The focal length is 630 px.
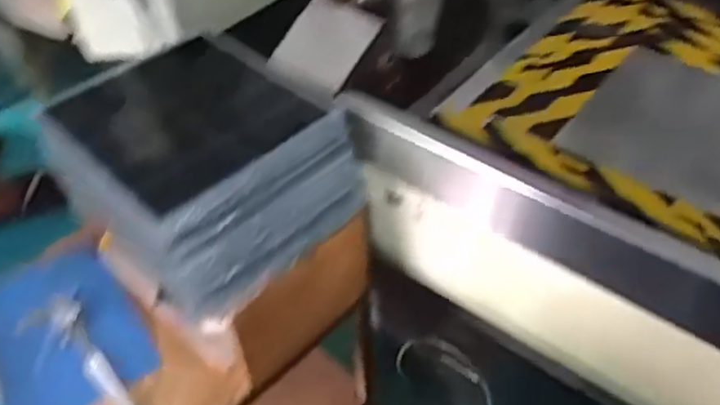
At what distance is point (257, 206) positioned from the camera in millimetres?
805

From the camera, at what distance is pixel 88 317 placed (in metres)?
1.093

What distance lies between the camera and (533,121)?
927 millimetres

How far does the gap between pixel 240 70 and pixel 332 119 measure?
0.629 feet

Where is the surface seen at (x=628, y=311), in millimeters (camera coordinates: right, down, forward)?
(321, 130, 748)

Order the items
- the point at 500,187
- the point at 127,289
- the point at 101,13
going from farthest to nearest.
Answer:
the point at 101,13 → the point at 127,289 → the point at 500,187

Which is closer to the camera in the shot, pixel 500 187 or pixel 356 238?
pixel 500 187

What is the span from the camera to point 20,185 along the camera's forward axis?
2.025 meters

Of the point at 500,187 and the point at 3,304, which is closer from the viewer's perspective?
the point at 500,187

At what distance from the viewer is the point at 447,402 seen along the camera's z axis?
58.61 inches

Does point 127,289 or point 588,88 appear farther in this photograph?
point 127,289

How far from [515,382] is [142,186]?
2.991 ft

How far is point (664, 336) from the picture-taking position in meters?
0.737

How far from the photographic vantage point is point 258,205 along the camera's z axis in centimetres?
80.4

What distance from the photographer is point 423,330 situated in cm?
144.0

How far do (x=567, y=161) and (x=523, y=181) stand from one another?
152mm

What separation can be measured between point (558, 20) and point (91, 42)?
4.033ft

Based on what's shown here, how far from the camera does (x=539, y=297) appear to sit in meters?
0.847

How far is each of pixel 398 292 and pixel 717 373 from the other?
0.757 m

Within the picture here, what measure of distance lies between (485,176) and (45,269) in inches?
31.91

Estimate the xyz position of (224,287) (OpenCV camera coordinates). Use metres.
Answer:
(-0.170, 0.107, 0.815)

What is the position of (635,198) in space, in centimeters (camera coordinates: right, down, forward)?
(35.8, -0.6, 80.6)

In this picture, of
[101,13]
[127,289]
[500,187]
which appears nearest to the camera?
[500,187]
